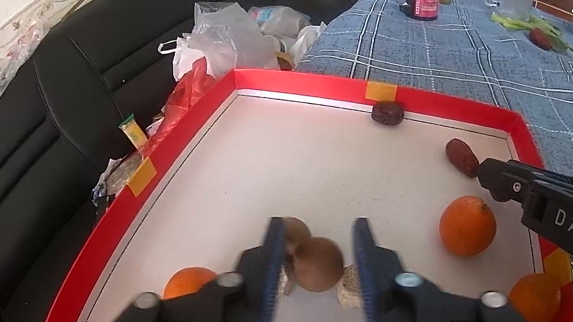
Question: the move from the brown round fruit located at <317, 257> to the red-rimmed white tray located at <271, 144> in camera left/right, up/down, forward/back?
Answer: 1.4 in to the left, 2.0 in up and 3.7 in forward

Question: Is the brown round fruit located at <317, 257> too wide to be grasped by fingers that can open only to 1.6 in? Return a boolean.
Answer: false

